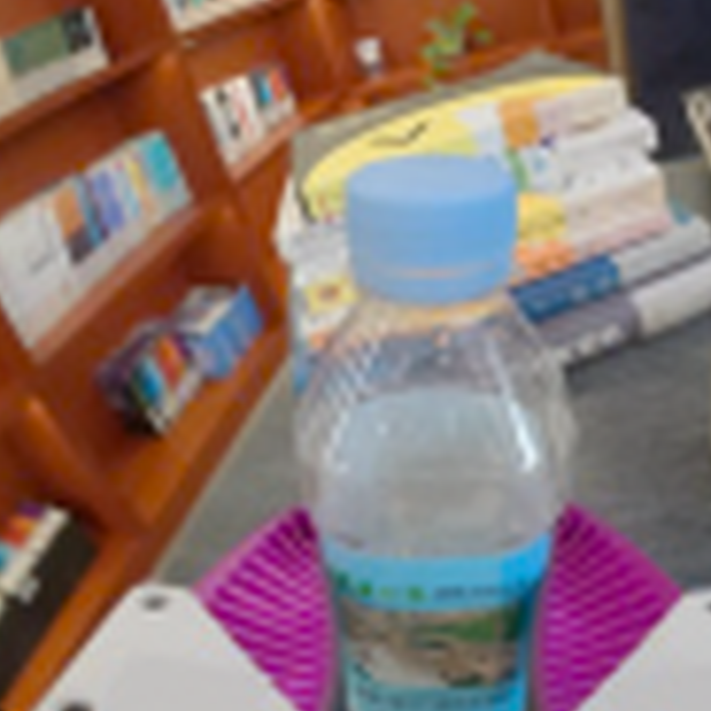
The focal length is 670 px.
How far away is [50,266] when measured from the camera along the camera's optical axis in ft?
4.635

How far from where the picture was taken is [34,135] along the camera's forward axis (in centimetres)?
149.3

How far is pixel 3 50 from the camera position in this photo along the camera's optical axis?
129.1cm

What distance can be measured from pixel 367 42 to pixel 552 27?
0.728 metres

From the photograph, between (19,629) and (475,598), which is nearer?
(475,598)

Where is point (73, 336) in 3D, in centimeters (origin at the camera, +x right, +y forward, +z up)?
(-60.1, 135.3, 1.8)

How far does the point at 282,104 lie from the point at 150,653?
242.0 centimetres

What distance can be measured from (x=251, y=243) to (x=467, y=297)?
1.872 meters

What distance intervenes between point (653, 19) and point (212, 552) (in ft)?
2.976

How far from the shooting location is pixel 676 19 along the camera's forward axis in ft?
2.614

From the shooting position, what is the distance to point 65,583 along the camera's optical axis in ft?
4.272

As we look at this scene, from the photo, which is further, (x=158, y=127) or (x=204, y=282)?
(x=204, y=282)

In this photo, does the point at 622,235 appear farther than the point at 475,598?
Yes

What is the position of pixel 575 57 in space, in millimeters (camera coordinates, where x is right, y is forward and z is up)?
(768, 2115, 1031)

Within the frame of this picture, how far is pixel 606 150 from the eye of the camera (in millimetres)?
341

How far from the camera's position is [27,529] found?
4.315ft

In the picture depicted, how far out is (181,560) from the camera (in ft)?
1.023

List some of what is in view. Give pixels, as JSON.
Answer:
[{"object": "upright water bottle", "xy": [436, 444]}]
